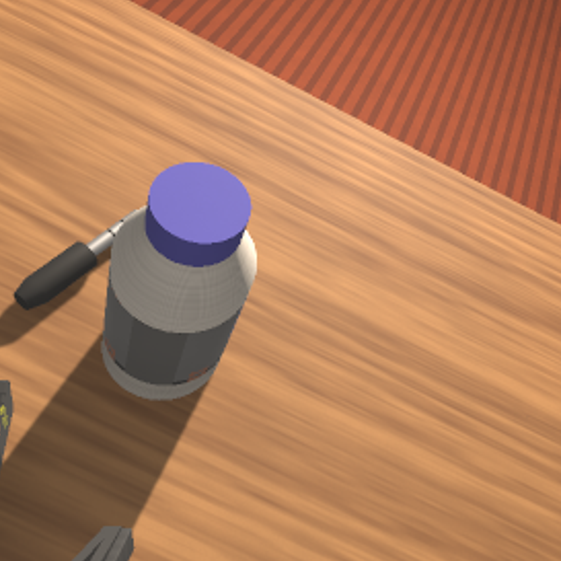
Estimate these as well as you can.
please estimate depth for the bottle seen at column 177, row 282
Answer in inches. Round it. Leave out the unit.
8
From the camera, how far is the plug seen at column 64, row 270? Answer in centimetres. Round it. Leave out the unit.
28
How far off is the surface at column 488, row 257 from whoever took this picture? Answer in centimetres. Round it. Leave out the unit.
35
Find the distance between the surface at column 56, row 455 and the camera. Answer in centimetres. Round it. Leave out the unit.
25
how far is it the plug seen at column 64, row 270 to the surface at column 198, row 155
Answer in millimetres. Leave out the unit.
96
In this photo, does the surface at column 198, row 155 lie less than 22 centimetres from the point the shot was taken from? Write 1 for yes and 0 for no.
0
